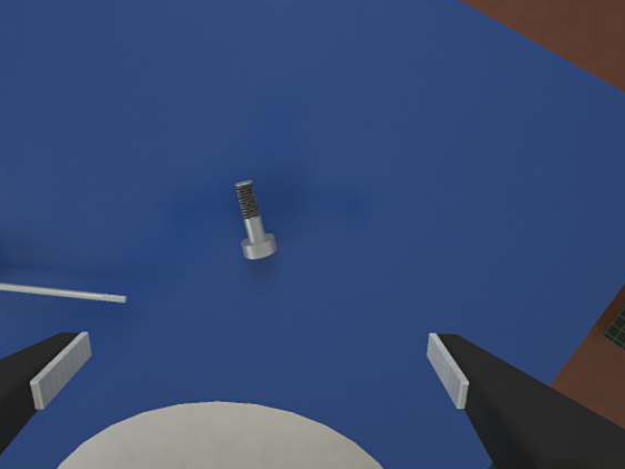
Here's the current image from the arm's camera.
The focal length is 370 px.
Question: What is the direct line distance between point x=143, y=409 and the bolt at x=257, y=238? Round it.
Answer: approx. 12 centimeters

Question: Based on this photo, what's the distance between point x=398, y=400 and point x=359, y=145? Round it.
Answer: approx. 14 centimeters

Question: What's the distance from my viewpoint to point x=477, y=443? Round it.
Answer: approx. 22 centimeters

Question: Distance from point x=46, y=225 to point x=477, y=443? Round it.
Answer: approx. 26 centimeters

Question: What's the camera's distance to the bolt at x=257, y=238? Round it.
Answer: approx. 16 centimeters

Question: What distance separates point x=561, y=36 from point x=146, y=55? Round it.
Answer: approx. 118 centimeters

Question: For this image, is point x=46, y=225 less than 7 centimeters away from the camera?
Answer: no

Question: Compare the depth of point x=359, y=145 and point x=143, y=409. Which is farther?
Answer: point x=143, y=409

